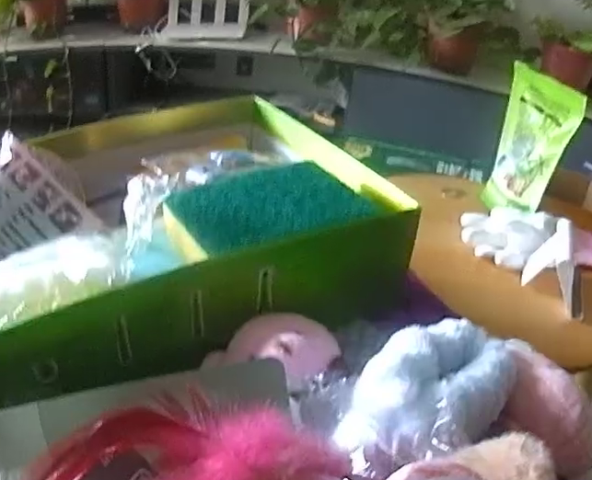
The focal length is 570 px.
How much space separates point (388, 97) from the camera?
1.331 metres

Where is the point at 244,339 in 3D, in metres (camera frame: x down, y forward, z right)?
(0.044, 0.253, -0.023)

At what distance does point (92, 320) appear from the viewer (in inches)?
8.86

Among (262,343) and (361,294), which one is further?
(361,294)

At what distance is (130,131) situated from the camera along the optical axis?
1.326 feet

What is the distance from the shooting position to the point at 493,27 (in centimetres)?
116.8

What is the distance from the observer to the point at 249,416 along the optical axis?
15.9 cm

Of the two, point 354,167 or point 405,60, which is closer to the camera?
point 354,167

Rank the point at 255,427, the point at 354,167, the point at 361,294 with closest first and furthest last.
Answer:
the point at 255,427 < the point at 361,294 < the point at 354,167

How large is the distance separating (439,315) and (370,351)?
58mm

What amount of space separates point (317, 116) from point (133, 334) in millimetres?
1353

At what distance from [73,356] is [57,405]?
4.1cm

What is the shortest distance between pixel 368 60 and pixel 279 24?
284 mm

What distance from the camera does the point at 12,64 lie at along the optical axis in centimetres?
155.1

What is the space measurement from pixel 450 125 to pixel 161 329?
1.189 metres

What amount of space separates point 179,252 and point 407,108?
1.147 m

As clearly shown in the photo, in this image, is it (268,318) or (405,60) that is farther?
(405,60)

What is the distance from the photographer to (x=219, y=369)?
0.672 feet

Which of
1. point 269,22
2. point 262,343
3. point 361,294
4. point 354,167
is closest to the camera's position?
point 262,343

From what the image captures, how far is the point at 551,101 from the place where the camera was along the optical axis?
2.039ft

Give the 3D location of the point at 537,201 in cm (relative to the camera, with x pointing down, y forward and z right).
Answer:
(-5.8, 65.0, 28.7)

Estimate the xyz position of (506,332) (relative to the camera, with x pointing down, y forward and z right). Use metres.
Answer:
(0.082, 0.504, 0.198)

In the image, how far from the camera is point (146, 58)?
1.501m
